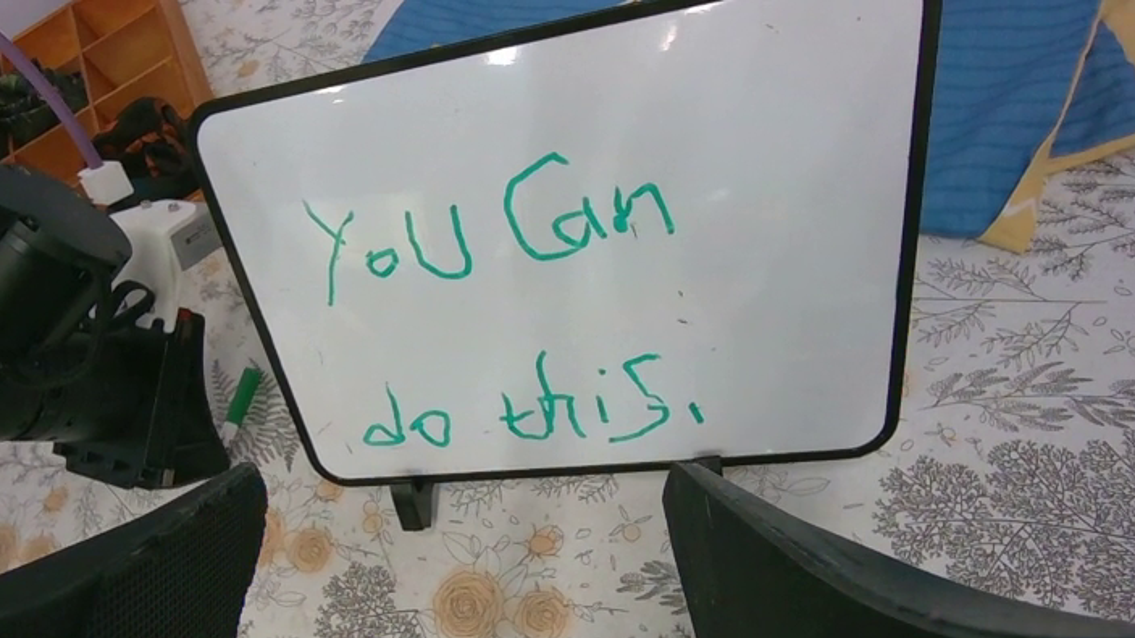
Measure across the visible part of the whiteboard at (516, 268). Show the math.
True span ≈ 29.8 cm
Opposite edges: (250, 313), (920, 200)
Span in pixels = sqrt((920 - 250)^2 + (313 - 200)^2) = 679 px
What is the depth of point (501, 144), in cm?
28.5
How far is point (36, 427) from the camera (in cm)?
31.1
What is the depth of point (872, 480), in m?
0.347
